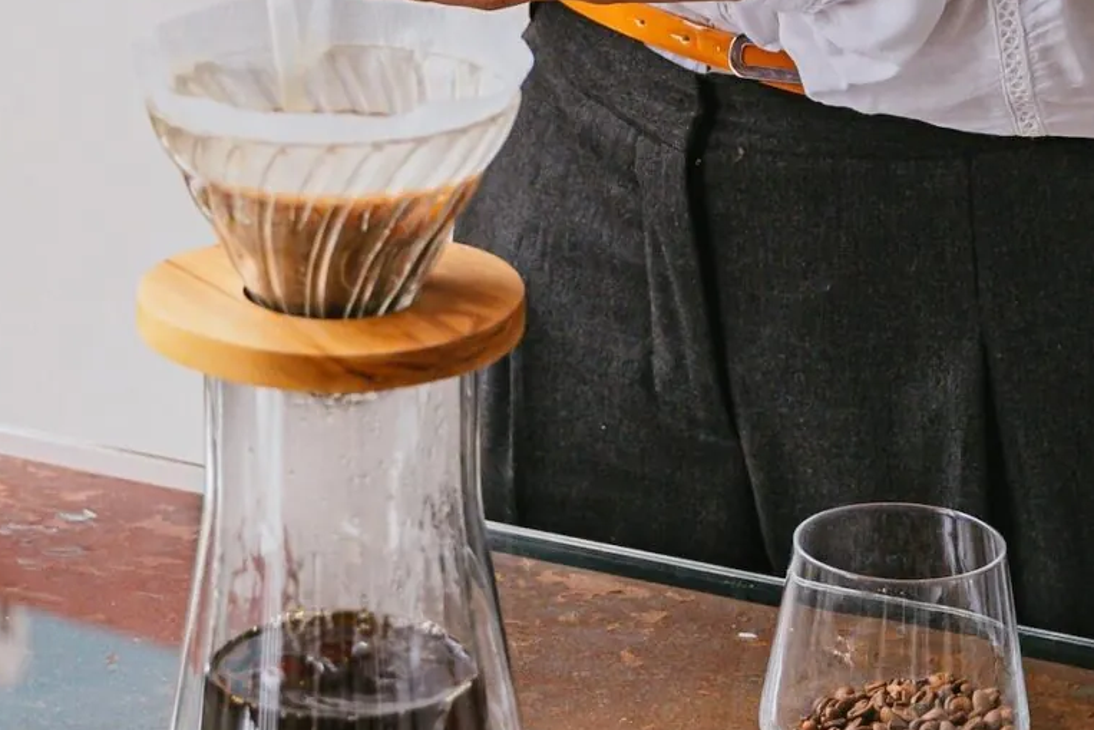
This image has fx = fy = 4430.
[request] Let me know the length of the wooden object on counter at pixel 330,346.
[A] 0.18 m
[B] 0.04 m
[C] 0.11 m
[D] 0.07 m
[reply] C
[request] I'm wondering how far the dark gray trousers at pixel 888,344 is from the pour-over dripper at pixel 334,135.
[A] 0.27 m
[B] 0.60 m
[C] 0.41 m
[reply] B
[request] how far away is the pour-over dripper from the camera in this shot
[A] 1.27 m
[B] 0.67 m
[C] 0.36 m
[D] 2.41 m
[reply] A
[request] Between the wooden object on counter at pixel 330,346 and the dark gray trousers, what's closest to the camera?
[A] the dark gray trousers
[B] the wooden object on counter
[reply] B
